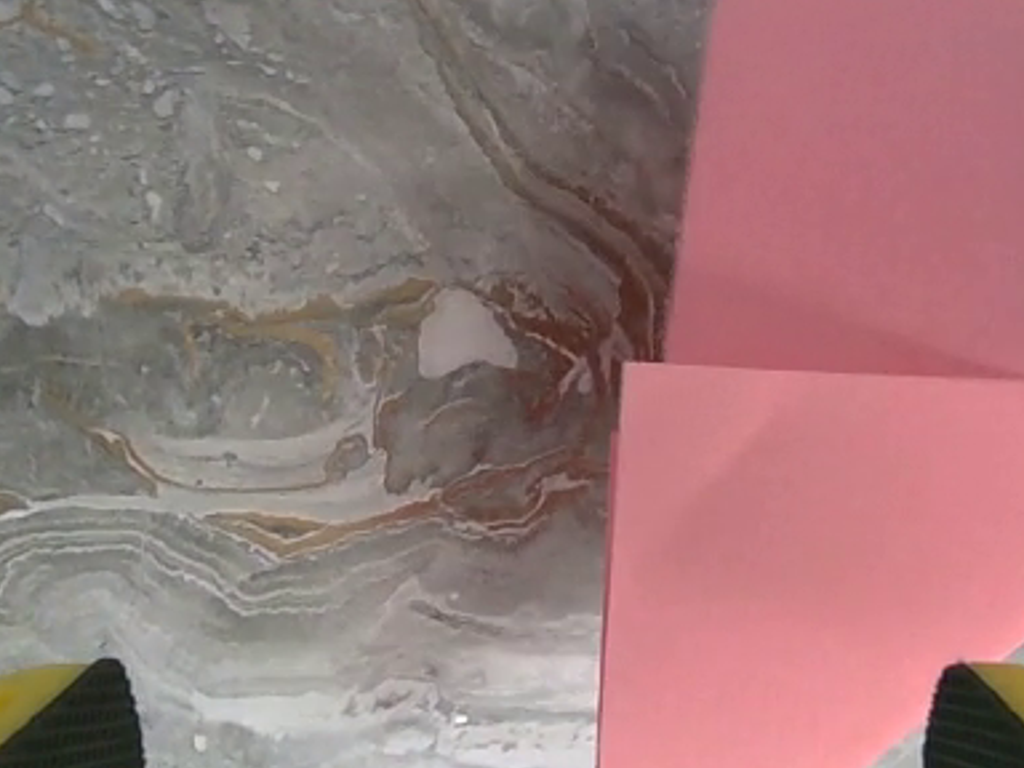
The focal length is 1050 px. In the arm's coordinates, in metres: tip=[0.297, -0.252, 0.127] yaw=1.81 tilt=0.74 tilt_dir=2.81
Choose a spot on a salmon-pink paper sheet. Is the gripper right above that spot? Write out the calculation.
Salmon-pink paper sheet: pixel (1017, 94)
Where the gripper would land: (266, 608)
Gap right in the image ≈ 0.094 m
Gap up in the image ≈ 0.081 m
Image right, in the arm's axes = (cos(yaw), sin(yaw)) = (cos(1.81), sin(1.81)) = (-0.237, 0.972)
Image up, in the arm's axes = (-sin(yaw), cos(yaw)) = (-0.972, -0.237)
Move = gap right × image right + gap up × image up = 0.094 × (-0.237, 0.972) + 0.081 × (-0.972, -0.237) = (-0.101, 0.072) m
Target = tip + move = (0.297, -0.252) + (-0.101, 0.072) = (0.196, -0.180) m
Distance to move = √((-0.101)² + 0.072²) = 0.124 m
Lined up (within 0.02 m)? 0.124 ≥ 0.02, so no
